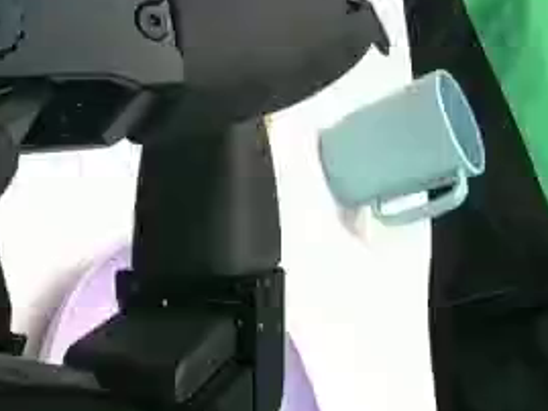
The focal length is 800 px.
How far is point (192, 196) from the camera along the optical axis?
109mm

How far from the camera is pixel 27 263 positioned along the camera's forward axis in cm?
29.9

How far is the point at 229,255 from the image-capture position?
10.9cm

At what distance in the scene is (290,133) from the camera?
0.529 metres

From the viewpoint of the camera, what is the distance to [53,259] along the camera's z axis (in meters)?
0.312

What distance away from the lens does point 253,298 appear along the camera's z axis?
0.109m

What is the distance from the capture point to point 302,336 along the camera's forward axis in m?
0.424
